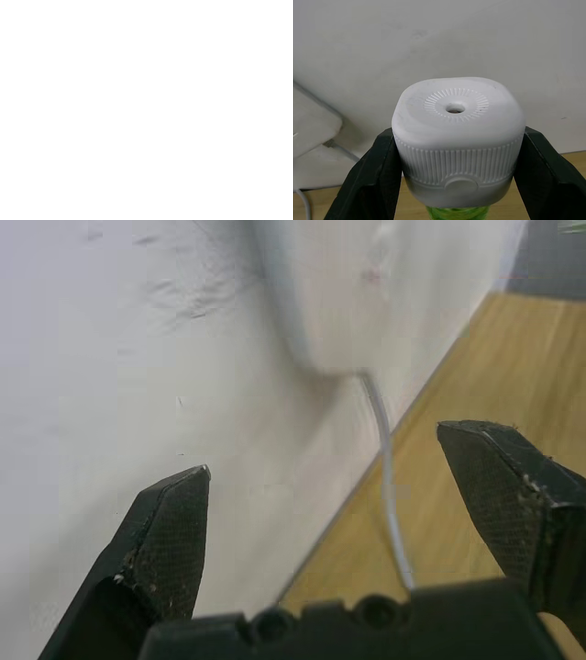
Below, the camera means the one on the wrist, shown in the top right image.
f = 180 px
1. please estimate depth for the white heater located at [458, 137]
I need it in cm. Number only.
6.2
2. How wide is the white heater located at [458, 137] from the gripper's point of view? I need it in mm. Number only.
49
